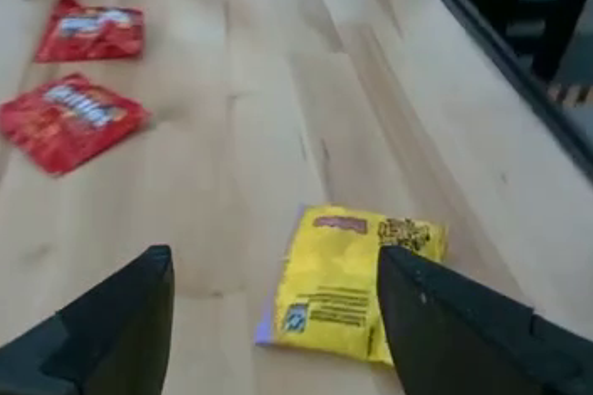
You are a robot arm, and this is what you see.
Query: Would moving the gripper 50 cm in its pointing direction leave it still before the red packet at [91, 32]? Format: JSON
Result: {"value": false}
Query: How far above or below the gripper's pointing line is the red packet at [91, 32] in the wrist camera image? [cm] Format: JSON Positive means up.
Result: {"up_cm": 1.5}
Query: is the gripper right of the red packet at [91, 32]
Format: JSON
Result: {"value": true}
